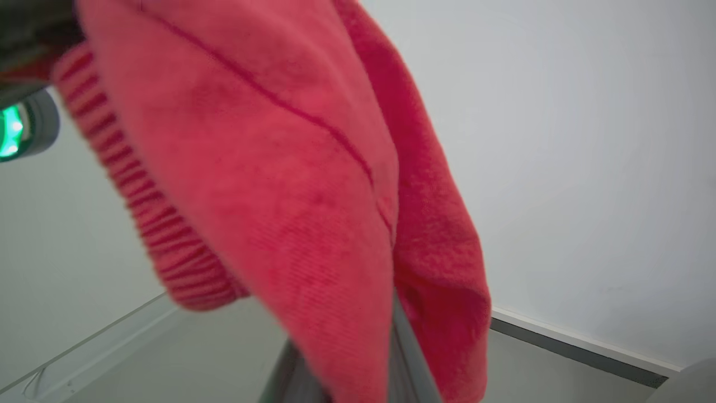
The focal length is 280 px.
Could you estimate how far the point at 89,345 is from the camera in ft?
1.908

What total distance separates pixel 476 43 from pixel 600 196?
0.343 m

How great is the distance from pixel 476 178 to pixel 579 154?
17.6 centimetres

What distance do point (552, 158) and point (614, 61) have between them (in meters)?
0.160

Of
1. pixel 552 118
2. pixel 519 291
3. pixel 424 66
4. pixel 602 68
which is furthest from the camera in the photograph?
pixel 519 291

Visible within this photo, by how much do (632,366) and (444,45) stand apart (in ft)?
2.502

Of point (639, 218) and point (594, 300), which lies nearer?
point (639, 218)

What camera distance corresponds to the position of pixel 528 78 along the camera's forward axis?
451 mm

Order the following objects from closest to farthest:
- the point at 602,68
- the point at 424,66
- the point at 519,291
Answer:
the point at 602,68 < the point at 424,66 < the point at 519,291

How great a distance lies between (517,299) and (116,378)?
38.85 inches

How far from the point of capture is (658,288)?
18.43 inches

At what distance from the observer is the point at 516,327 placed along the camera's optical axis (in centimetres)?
67.7

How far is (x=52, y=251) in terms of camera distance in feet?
1.651

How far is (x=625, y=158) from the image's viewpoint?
42.2 centimetres

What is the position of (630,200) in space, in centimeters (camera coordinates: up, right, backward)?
(4.0, 45.8, -44.1)

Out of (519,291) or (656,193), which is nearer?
(656,193)

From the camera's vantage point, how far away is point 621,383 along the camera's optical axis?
1.722ft

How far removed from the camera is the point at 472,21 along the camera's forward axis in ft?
1.510

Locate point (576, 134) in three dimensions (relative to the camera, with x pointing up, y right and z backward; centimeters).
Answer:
(15.1, 36.5, -44.6)

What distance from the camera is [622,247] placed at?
47.6 cm

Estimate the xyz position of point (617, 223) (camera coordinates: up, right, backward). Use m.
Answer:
(0.001, 0.457, -0.466)

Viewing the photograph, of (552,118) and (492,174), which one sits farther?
(492,174)

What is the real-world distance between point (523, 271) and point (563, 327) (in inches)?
6.23
